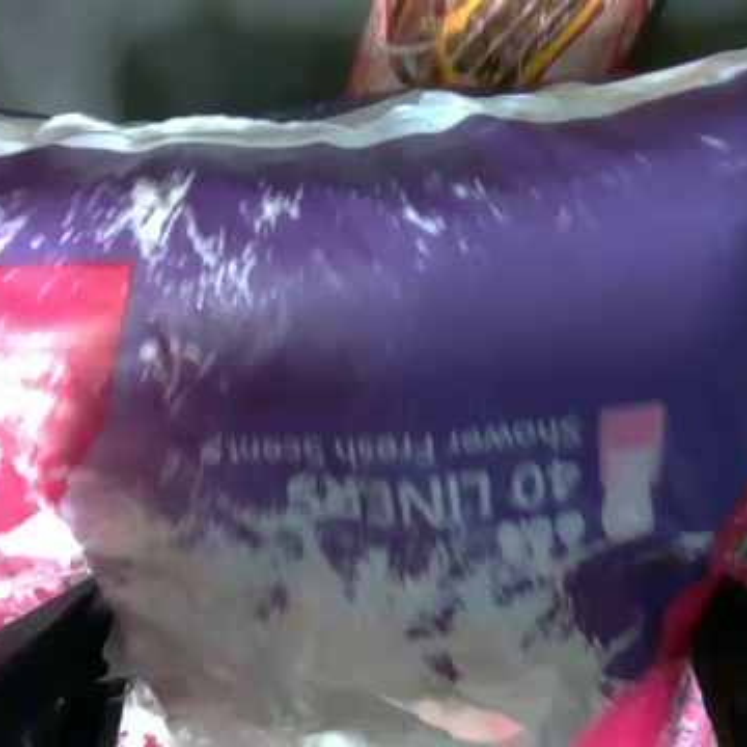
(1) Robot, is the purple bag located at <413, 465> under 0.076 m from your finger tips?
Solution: yes
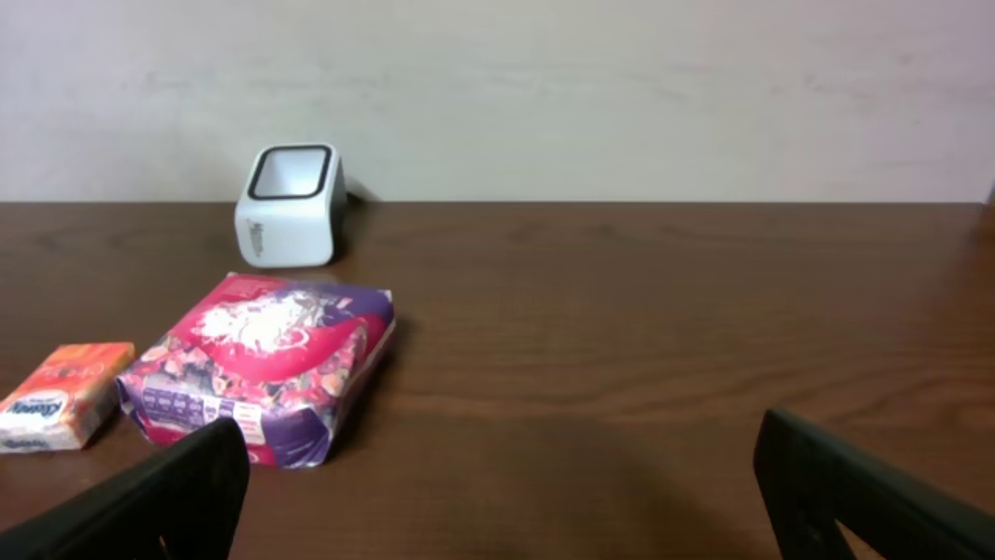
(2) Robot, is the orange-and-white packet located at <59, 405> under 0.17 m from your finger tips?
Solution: no
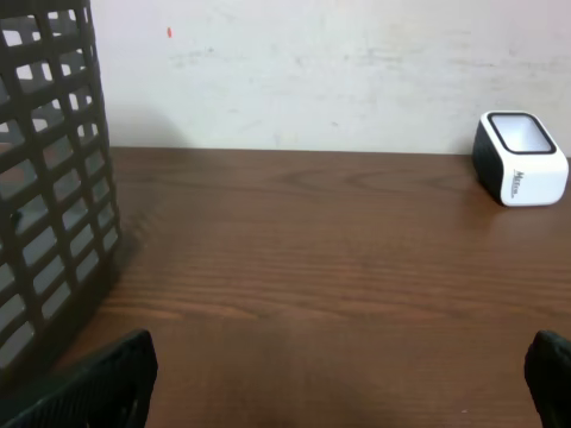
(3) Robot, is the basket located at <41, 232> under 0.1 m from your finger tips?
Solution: no
